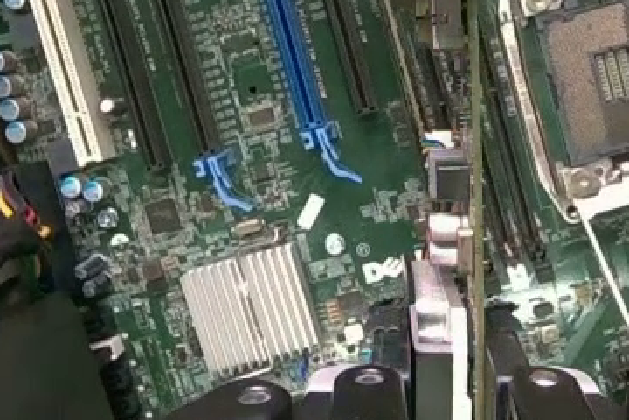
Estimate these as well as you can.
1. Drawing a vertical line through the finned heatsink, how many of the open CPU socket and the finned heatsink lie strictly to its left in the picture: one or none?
none
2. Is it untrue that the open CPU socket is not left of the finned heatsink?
no
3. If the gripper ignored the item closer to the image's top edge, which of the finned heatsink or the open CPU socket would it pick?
the finned heatsink
